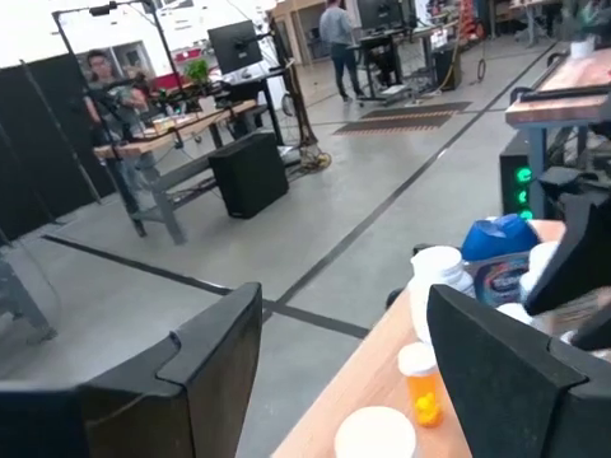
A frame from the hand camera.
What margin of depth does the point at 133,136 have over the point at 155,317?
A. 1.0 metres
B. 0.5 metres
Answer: A. 1.0 metres
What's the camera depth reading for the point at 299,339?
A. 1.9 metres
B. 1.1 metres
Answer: A. 1.9 metres
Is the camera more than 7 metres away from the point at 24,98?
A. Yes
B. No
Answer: B. No
